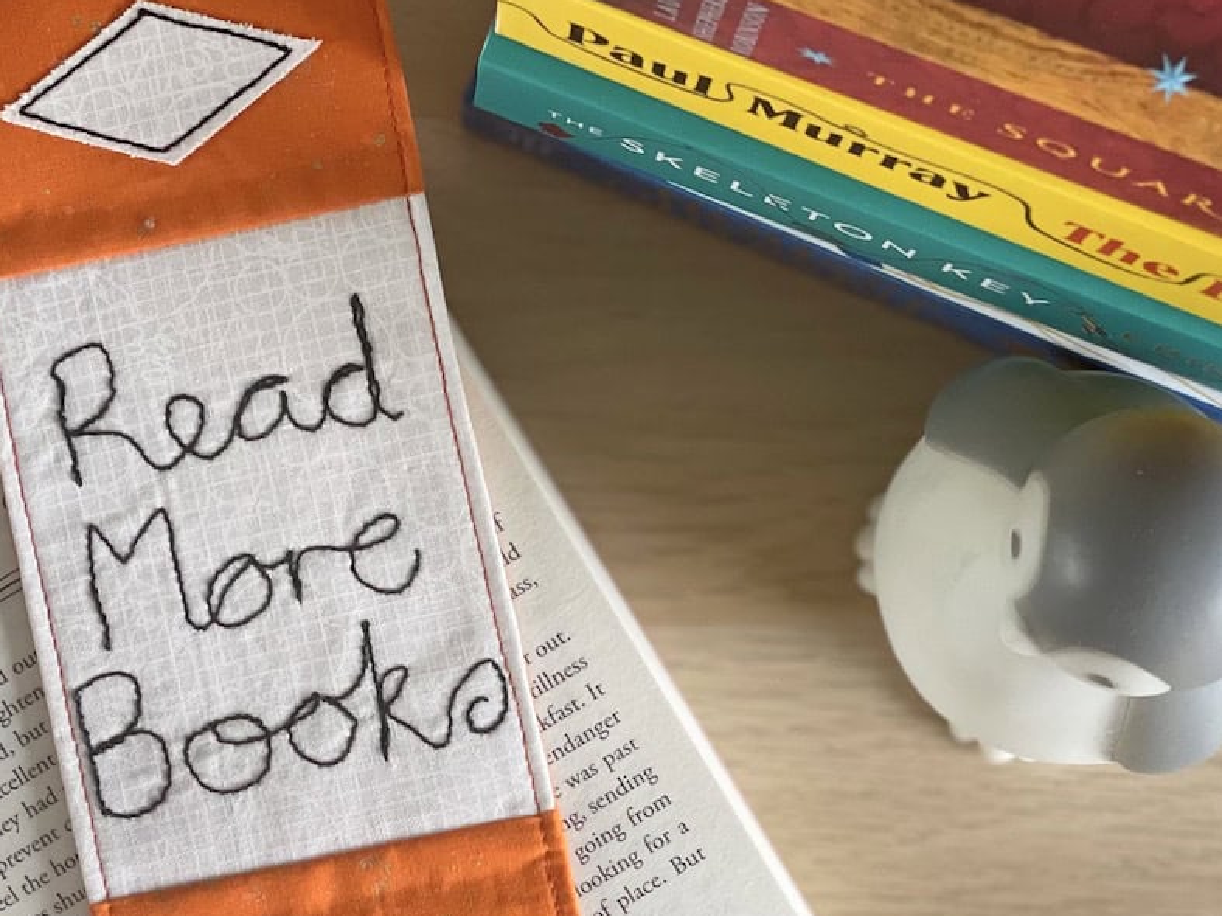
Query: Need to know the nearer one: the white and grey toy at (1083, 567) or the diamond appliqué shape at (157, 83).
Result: white and grey toy
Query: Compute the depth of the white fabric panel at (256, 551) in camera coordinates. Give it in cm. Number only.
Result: 28
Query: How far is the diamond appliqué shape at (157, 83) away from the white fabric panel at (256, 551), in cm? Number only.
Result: 7
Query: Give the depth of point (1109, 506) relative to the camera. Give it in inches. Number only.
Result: 9
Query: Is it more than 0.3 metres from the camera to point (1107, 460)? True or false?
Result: false
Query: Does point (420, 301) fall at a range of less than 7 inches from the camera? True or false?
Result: false
